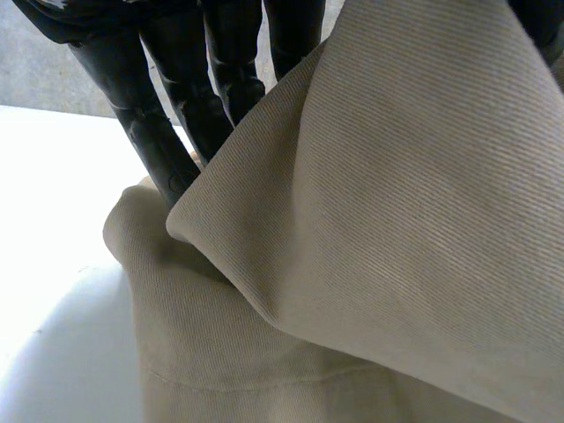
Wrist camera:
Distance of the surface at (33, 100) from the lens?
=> 61.3 cm.
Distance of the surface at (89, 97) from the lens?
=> 62.4 cm.
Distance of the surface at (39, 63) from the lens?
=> 59.2 cm.
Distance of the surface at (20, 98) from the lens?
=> 60.8 cm.
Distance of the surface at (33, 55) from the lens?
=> 58.6 cm.
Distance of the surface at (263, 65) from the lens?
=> 64.7 cm.
